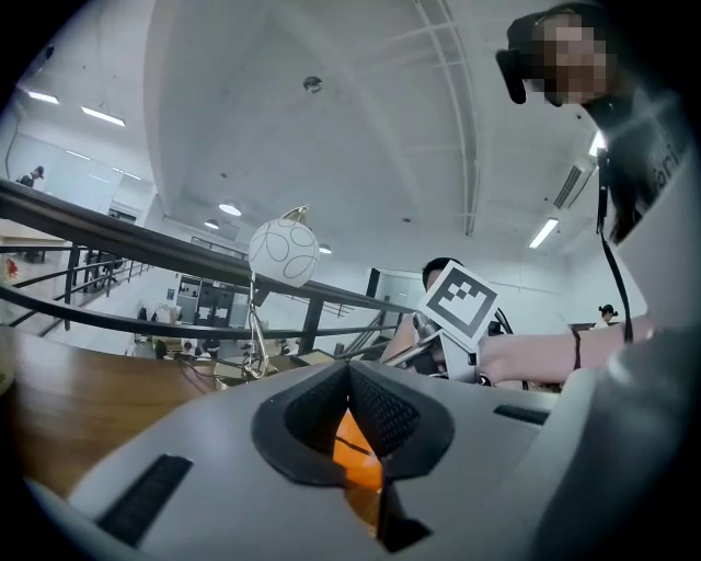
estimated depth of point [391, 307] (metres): 1.49
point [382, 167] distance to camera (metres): 2.60
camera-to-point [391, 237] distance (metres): 4.63
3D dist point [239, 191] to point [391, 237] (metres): 4.44
